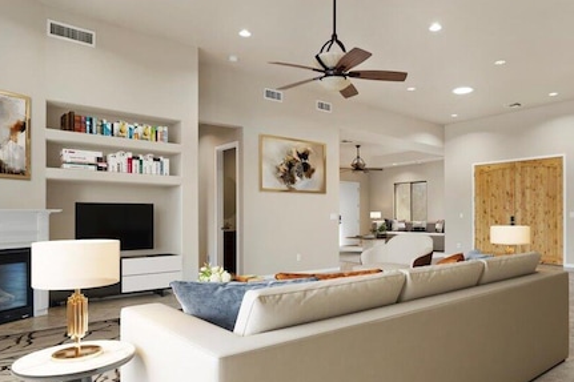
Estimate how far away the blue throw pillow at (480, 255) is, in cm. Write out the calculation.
Edges: (464, 256), (491, 254)
True size ≈ 21.2 cm
Size in the image = √((491 − 464)² + (256 − 254)²) = 27 px
Focal length ≈ 430 px
Distance from the camera = focal length × true size ÷ size in the image = 430 × 21.2 ÷ 27 = 337.6 cm
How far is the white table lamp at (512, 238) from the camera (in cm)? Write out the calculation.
Edges: (489, 238), (531, 238)
True size ≈ 36.6 cm
Size in the image = 531 − 489 = 42 px
Distance from the camera = focal length × true size ÷ size in the image = 430 × 36.6 ÷ 42 = 374.7 cm
